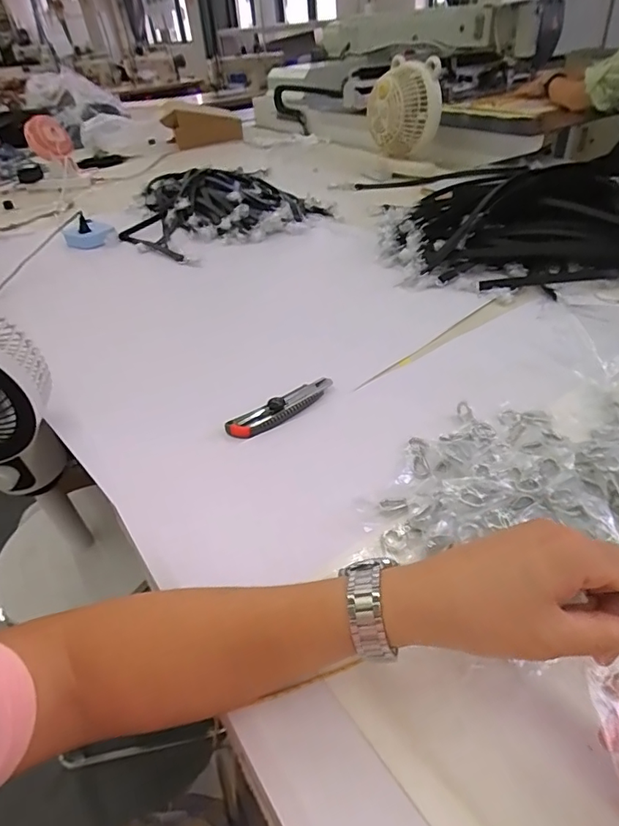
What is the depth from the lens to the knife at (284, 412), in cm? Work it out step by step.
Opposite edges: (229, 435), (332, 380)
Real span across the line of sight ≈ 14.5 cm
Span in pixels = √((332 - 229)² + (435 - 380)²) = 117 px
Focal length ≈ 480 px
Distance from the camera = focal length × real span / span in pixels = 480 × 14.5 / 117 = 59.5 cm
